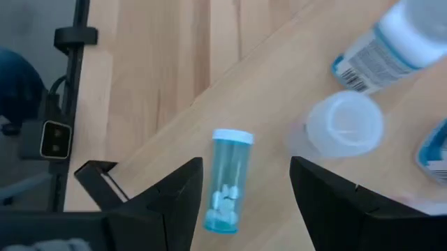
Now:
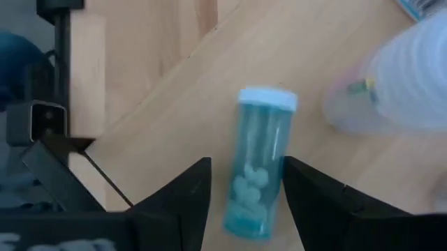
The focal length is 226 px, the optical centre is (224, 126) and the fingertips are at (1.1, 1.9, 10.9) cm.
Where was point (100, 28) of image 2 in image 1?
[109, 63]
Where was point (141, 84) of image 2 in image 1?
[140, 113]
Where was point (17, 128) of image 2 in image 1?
[30, 143]
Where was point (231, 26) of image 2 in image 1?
[223, 85]
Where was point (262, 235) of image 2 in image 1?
[231, 231]
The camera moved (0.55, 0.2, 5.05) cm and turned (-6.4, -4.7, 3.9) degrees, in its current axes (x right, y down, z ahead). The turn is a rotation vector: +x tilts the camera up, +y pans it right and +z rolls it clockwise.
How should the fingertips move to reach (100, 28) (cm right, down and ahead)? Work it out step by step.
In image 1: (109, 63)
Lens distortion: small
With the camera's turn undone = (109, 63) rotated by (6.4, 4.7, -3.9) degrees = (123, 45)
Disparity in x = 123 − 100 = 23 px
Pixels from centre = 123 − 224 = -101 px
Depth = (focal length × move right − pixels from centre × move ahead) / disparity = (226 × 0.55 − (-101) × 5.05) / 23 = (124.3 − (-510.05)) / 23 = 634.35 / 23 = 27.6 cm
Right of the camera ≈ -15.3 cm
Down from the camera ≈ -12.2 cm
Offset = (right, down, depth) − fingertips = (-15.3, -12.2, 27.6) − (1.1, 1.9, 10.9) = (-16.4, -14.1, 16.7) cm
Between the fingers? no
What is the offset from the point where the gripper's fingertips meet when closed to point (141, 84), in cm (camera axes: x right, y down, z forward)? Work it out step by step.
In image 1: (140, 113)
Lens distortion: small
With the camera's turn undone = (140, 113) rotated by (6.4, 4.7, -3.9) degrees = (158, 93)
Disparity in x = 158 − 141 = 17 px
Pixels from centre = 158 − 224 = -66 px
Depth = (focal length × move right − pixels from centre × move ahead) / disparity = (226 × 0.55 − (-66) × 5.05) / 17 = (124.3 − (-333.3)) / 17 = 457.6 / 17 = 26.9 cm
Right of the camera = (x − centre x) × depth / focal length = (141 − 224) × 26.9 / 226 = -9.9 cm
Down from the camera = (y − centre y) × depth / focal length = (84 − 126) × 26.9 / 226 = -5.0 cm
Offset = (right, down, depth) − fingertips = (-9.9, -5.0, 26.9) − (1.1, 1.9, 10.9) = (-11.0, -6.9, 16.0) cm
Between the fingers? no
